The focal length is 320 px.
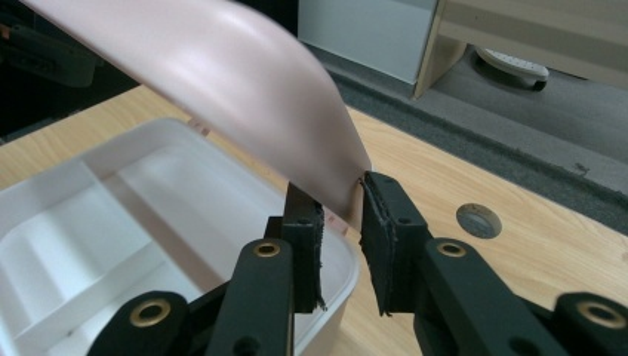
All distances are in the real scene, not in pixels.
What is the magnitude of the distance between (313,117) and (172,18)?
0.132 ft

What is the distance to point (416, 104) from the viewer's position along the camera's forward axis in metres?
1.54

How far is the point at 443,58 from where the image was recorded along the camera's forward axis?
1.58 metres

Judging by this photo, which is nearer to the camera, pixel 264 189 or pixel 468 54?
pixel 264 189

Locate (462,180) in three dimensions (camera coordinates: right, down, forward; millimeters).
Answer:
(189, 3, 407)

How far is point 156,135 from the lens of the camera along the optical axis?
0.917 ft

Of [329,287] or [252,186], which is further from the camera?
[252,186]

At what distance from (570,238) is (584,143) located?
1338 mm

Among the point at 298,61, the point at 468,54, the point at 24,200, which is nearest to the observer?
the point at 298,61

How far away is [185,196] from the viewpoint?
0.25 metres

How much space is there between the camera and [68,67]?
193 millimetres

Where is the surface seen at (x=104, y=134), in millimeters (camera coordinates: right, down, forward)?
(-299, -62, 458)

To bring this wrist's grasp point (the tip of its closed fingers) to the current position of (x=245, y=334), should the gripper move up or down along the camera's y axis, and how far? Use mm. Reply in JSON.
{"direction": "down", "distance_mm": 17}

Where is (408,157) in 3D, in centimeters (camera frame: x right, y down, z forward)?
(12.7, -2.6, 43.3)

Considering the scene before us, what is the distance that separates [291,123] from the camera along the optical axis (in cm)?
7.9

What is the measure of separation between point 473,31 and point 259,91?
4.813 ft

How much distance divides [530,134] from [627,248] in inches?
48.88

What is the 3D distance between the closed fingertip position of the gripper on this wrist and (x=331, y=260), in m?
0.11

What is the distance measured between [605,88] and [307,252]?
7.273 ft

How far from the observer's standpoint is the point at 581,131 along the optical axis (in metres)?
1.41

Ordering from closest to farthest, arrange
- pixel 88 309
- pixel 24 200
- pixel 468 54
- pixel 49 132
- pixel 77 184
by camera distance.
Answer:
pixel 88 309 → pixel 24 200 → pixel 77 184 → pixel 49 132 → pixel 468 54

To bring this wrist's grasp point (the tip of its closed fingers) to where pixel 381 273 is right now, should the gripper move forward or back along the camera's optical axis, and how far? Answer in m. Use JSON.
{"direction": "back", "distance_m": 0.029}

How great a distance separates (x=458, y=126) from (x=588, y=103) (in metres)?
0.72

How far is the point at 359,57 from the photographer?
5.403ft

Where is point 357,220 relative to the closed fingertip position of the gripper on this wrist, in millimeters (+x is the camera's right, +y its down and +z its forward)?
(7, 9, 3)

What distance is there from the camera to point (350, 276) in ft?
0.60
